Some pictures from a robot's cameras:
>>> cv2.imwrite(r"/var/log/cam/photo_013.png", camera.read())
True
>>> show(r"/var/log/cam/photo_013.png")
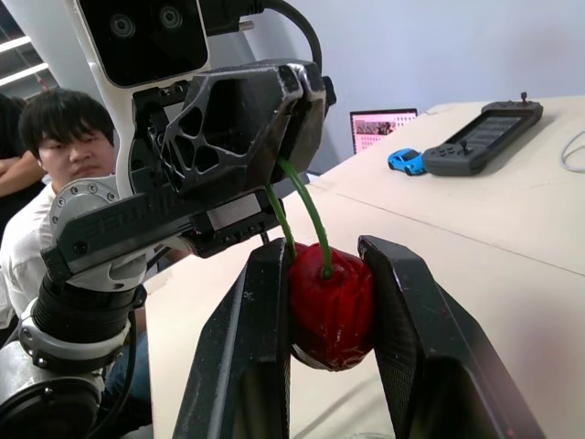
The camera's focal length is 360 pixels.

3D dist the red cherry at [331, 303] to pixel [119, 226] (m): 0.07
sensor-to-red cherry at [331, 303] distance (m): 0.07
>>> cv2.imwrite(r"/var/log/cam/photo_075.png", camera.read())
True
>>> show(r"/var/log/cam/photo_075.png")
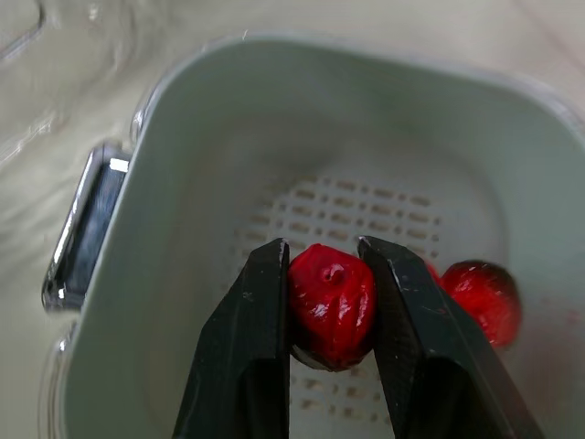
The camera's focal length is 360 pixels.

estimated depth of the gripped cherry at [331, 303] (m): 0.07
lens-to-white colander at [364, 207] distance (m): 0.16
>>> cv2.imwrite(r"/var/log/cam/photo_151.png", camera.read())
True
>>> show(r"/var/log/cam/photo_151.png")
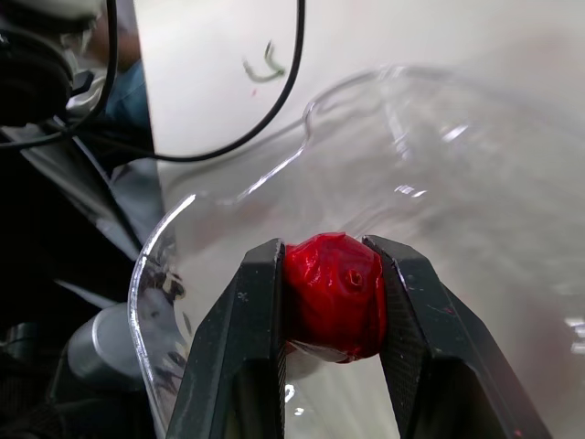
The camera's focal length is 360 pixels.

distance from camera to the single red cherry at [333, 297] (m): 0.07
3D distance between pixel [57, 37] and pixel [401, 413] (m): 0.26
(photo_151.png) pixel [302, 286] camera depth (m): 0.08
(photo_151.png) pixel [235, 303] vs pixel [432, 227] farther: pixel [432, 227]
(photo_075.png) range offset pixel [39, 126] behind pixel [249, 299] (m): 0.12
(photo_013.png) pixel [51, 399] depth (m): 0.23
